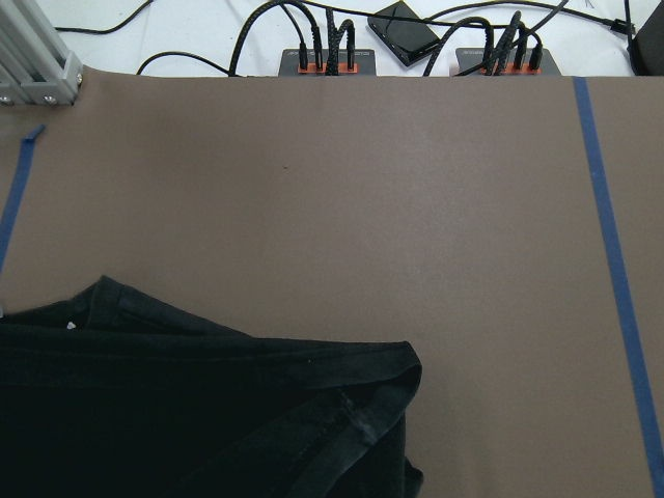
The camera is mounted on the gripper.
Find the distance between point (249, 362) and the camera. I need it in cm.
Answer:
27.1 cm
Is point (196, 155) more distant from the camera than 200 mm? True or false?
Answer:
true
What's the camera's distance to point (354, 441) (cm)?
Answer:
26.0 cm
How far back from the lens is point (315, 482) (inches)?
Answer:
9.8 in
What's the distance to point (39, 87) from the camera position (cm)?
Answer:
33.2 cm
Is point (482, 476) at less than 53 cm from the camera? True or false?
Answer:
true
